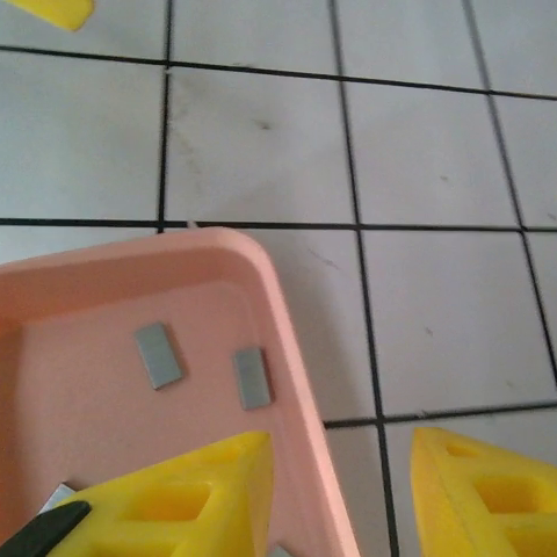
The pink tray at (60, 406) lies ahead of the gripper tips, along the gripper axis, by 0.075 m.
Relative to the end effector, the pink tray at (60, 406) falls on the left.
